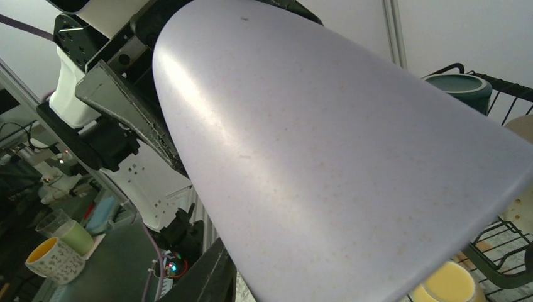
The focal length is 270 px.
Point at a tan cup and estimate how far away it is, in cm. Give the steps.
Location: (54, 261)
Endpoints: (36, 248), (75, 277)
Span in the image = sqrt((75 - 36)^2 + (277 - 248)^2) = 49 px
Real span ≈ 14.1 cm
Depth = focal length * real span / span in the image = 270 * 14.1 / 49 = 77.7 cm
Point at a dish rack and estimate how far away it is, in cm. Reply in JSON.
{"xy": [500, 282], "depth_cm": 20.6}
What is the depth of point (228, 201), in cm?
7.4
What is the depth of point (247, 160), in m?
0.07
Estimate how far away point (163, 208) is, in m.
0.57
